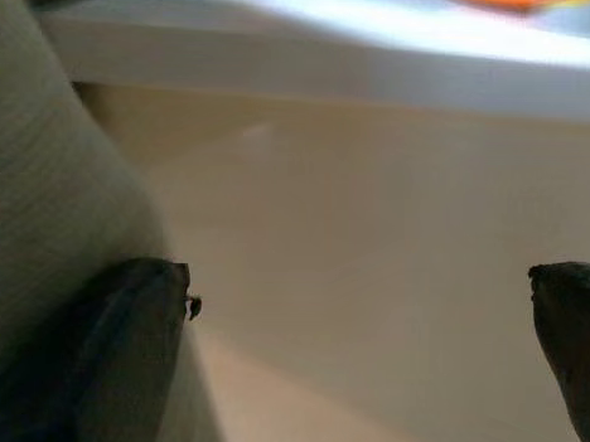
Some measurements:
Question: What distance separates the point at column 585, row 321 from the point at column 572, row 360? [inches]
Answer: 0.3 in.

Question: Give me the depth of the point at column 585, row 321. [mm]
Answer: 80 mm.

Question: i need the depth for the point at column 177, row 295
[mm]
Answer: 96 mm.

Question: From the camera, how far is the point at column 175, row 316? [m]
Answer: 0.095 m.

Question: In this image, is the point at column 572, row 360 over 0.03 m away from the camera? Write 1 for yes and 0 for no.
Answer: 1

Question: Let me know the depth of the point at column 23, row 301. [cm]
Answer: 7.6 cm.

